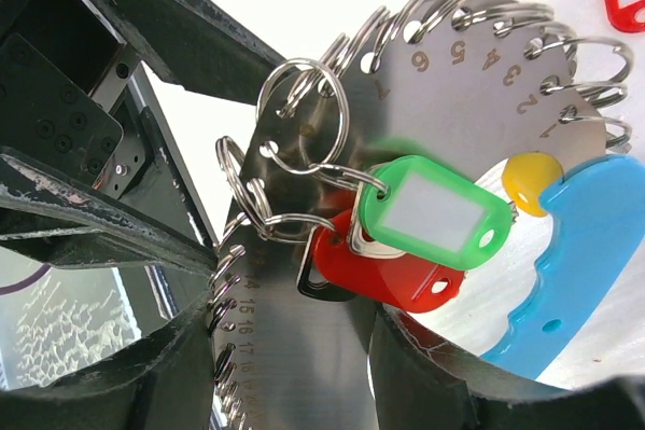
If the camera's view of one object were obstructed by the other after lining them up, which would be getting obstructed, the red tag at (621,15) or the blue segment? the red tag
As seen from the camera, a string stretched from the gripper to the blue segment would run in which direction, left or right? right
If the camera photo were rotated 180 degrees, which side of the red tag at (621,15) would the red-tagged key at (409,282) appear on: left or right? right
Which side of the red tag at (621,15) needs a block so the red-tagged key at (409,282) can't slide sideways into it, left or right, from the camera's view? left
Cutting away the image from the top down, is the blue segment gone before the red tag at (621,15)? no
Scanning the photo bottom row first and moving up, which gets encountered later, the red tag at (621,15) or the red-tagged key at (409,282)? the red tag
